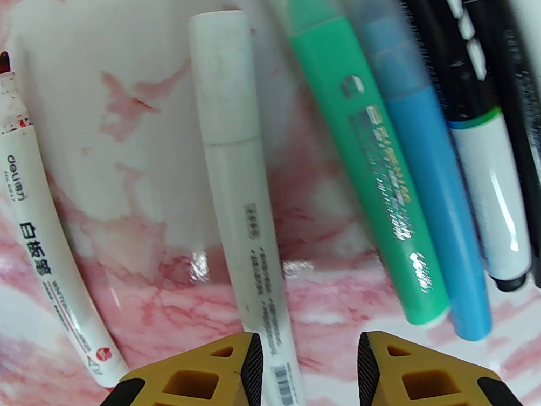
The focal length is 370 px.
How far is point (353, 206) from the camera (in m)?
0.106
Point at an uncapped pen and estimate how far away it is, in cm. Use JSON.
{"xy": [43, 234], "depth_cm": 8.7}
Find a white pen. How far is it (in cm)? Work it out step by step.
Location: (244, 192)
Edge pixels: (217, 222), (272, 213)
Apparent size = √((272 - 217)² + (222 - 213)²) = 56 px
True size ≈ 1.4 cm
Distance from the camera = focal length · true size / apparent size = 370 · 1.4 / 56 = 9.2 cm
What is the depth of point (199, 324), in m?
0.115
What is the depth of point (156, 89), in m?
0.091
